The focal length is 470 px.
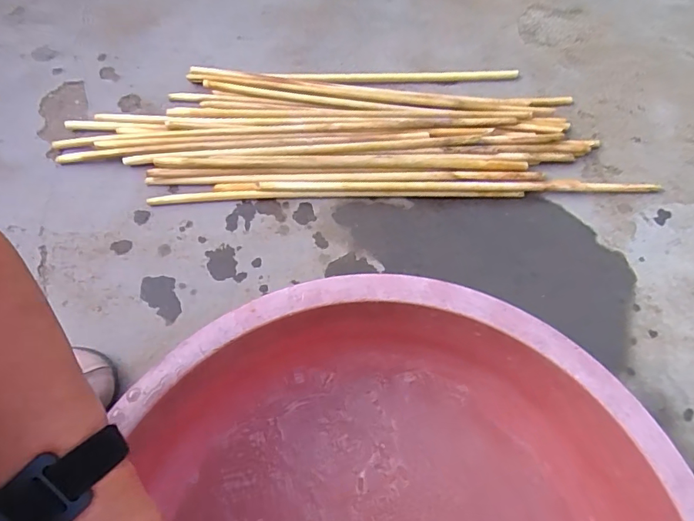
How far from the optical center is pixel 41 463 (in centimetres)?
23.7

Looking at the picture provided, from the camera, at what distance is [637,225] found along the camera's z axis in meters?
0.580

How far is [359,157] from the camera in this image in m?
0.612

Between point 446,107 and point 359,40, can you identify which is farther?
point 359,40

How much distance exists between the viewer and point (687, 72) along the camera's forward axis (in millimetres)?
635

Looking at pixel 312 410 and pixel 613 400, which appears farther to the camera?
pixel 312 410

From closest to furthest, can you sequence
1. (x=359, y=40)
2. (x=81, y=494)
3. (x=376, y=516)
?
(x=81, y=494), (x=376, y=516), (x=359, y=40)

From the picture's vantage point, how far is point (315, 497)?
0.434m

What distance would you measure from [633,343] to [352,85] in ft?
1.602

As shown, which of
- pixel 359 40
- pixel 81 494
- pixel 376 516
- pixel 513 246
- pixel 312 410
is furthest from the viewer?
pixel 359 40

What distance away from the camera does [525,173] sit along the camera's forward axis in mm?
597

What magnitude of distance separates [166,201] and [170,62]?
267 millimetres

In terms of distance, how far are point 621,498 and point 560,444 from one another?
0.191 feet

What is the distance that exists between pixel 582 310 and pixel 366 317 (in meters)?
0.277

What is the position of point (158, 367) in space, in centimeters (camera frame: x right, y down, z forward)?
(-15.5, 8.8, 38.5)

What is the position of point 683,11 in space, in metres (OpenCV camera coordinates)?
(0.487, -0.360, 0.675)

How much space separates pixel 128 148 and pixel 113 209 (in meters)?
0.093

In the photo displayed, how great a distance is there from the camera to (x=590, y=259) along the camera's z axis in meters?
0.565

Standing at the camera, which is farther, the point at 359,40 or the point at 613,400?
the point at 359,40

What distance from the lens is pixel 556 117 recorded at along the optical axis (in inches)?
24.42

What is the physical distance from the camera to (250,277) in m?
0.564

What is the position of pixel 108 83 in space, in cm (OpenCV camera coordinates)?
(-36.4, -27.1, 71.4)

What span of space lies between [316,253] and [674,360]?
0.421 m
